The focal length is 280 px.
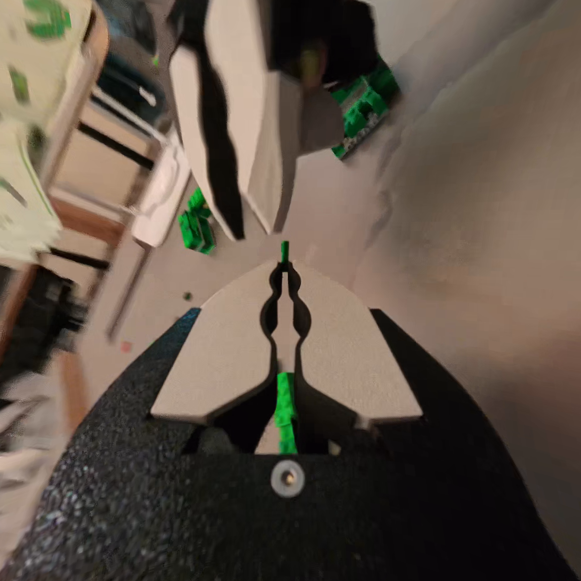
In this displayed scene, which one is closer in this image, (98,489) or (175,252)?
(98,489)

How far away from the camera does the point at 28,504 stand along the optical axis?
356 mm

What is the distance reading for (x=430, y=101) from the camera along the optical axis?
7.47 inches

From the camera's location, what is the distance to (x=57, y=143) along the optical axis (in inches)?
14.14

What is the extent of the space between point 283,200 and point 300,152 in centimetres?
2.1

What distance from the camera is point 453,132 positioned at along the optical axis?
0.174m

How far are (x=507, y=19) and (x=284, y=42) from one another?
0.177 m

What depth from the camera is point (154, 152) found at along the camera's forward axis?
312.0 centimetres

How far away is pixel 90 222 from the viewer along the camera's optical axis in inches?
83.31

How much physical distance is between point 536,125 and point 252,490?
0.668ft

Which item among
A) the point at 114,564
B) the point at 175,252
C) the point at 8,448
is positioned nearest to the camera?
the point at 114,564

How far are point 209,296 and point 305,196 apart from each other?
150 millimetres

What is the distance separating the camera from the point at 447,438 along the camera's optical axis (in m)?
0.061

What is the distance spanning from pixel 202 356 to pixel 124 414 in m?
0.022

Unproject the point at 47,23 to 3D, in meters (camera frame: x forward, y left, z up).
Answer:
(0.336, 0.306, 0.336)

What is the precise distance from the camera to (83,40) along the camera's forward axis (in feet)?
1.174

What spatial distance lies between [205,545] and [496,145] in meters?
0.208

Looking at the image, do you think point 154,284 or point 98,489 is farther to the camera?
point 154,284

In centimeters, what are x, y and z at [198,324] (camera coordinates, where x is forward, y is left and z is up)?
(8.9, 2.9, -1.0)

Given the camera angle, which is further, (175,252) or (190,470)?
(175,252)

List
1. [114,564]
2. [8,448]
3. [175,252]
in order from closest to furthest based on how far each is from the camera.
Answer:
[114,564]
[175,252]
[8,448]

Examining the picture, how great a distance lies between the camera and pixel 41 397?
0.535 meters

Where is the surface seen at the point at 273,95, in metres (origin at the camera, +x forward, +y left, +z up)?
(0.091, 0.006, 0.065)
